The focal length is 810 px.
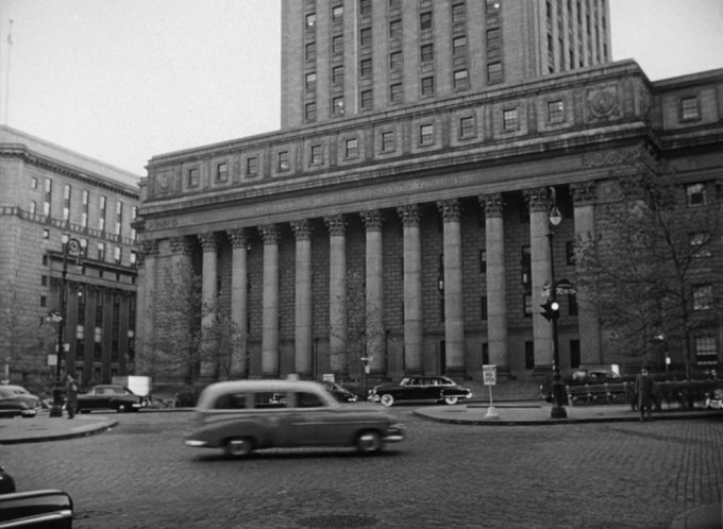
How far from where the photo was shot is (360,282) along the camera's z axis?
64.8 meters

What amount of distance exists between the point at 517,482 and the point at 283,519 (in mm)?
4900

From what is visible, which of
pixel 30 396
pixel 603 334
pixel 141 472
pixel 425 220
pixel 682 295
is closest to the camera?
pixel 141 472

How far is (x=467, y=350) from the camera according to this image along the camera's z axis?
63.1m

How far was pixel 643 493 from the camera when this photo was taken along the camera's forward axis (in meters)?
12.4

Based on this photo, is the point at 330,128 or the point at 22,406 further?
the point at 330,128

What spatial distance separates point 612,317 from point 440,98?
93.4 feet

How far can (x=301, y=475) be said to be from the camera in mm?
15555

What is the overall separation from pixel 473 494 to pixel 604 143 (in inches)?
1870

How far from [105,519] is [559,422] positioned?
20444 mm

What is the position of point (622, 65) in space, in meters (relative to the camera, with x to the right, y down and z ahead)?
(18.25, -13.94, 56.75)

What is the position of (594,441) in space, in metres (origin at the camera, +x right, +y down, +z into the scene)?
(6.07, 4.60, 21.11)

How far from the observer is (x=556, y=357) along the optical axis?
3050 centimetres

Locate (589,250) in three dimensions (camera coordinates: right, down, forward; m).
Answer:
(11.31, -0.71, 40.25)

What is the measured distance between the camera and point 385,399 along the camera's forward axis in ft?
148

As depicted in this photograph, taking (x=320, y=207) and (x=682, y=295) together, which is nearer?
(x=682, y=295)

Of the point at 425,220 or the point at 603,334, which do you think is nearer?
the point at 603,334

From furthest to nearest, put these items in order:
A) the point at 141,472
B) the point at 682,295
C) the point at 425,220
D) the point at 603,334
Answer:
the point at 425,220
the point at 603,334
the point at 682,295
the point at 141,472

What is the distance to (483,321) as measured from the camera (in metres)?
63.0

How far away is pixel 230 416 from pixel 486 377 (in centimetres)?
1468

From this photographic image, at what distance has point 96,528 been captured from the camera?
405 inches

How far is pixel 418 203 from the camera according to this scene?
63.2 metres

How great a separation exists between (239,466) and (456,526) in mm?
8328
